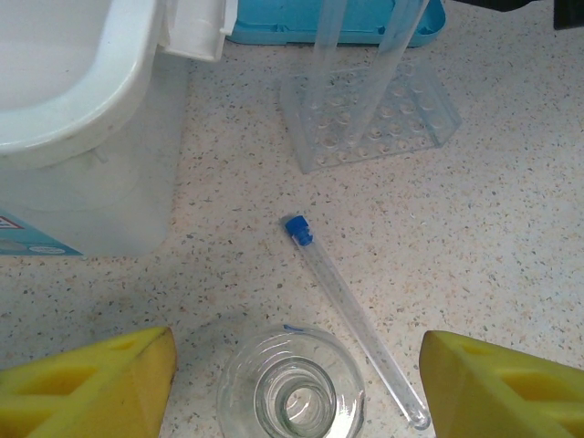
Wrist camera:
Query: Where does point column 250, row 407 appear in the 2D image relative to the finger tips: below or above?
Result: below
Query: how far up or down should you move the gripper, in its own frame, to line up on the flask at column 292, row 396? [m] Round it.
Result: down by 0.07
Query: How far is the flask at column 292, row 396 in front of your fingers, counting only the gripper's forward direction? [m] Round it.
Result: 0.04
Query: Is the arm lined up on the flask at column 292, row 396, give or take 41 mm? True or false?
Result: false
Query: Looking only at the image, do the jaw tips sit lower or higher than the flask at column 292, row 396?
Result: higher
